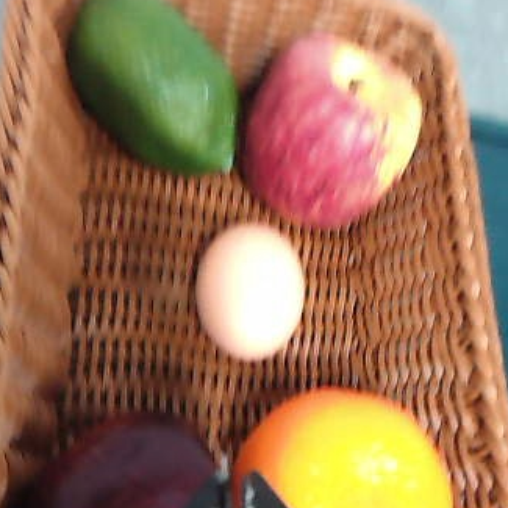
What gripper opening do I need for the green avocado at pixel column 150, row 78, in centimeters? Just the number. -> 5.4
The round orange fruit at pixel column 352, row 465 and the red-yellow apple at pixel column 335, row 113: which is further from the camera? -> red-yellow apple
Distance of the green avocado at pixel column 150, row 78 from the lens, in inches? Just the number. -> 10.9
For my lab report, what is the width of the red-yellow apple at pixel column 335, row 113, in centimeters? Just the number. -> 6.8
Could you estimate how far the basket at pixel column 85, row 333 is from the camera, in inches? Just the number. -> 11.2
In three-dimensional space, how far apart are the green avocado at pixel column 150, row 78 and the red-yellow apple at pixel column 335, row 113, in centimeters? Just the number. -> 7.3
